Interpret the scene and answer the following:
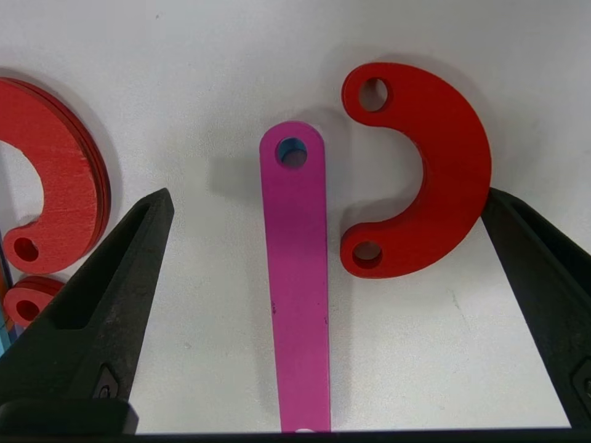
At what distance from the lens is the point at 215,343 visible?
15.9cm

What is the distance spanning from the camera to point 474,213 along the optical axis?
4.73 inches

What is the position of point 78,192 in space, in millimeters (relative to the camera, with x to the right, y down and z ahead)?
(-74, -10, 135)

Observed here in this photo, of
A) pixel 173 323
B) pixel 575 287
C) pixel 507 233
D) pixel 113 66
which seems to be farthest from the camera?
pixel 173 323

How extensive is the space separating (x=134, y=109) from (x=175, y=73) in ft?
0.062

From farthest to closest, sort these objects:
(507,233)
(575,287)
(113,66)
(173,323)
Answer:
(173,323), (113,66), (507,233), (575,287)

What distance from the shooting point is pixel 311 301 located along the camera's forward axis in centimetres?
13.6

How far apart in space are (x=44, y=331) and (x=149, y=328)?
0.092 meters

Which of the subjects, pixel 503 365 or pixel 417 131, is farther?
pixel 503 365

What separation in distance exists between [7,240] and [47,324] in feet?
0.306

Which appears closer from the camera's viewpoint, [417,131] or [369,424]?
[417,131]

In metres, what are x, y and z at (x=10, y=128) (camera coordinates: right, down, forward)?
(-0.093, -0.031, 0.130)

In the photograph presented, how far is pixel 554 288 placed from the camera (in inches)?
3.29

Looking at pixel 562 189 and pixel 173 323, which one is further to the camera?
pixel 173 323

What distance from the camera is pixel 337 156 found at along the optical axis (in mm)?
127

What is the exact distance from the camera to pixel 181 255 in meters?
0.147

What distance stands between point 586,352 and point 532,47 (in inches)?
3.25

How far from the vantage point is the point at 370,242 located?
0.133m

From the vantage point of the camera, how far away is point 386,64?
0.109 m

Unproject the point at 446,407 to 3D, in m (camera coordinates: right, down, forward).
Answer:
(0.059, 0.073, 0.155)

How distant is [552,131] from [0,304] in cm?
20.6

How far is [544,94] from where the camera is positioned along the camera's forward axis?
113mm

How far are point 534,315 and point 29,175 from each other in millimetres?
166
